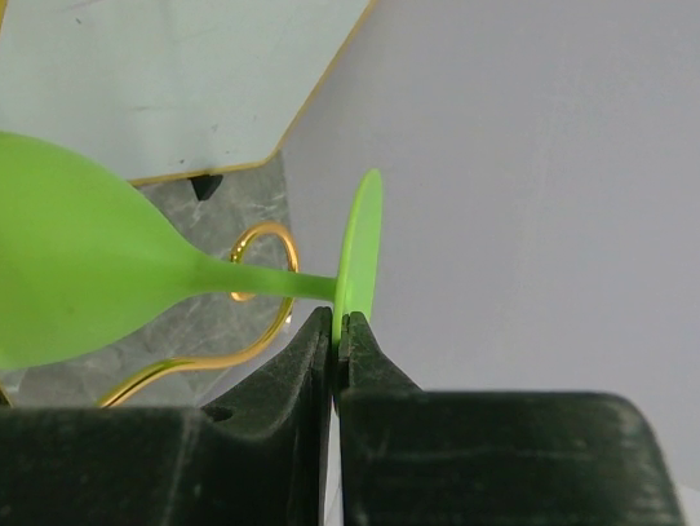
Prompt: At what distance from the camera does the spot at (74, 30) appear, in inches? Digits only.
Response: 10

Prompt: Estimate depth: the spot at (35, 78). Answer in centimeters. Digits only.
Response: 27

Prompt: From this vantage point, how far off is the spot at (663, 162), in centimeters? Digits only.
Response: 39

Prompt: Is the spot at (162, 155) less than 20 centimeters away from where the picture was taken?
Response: no

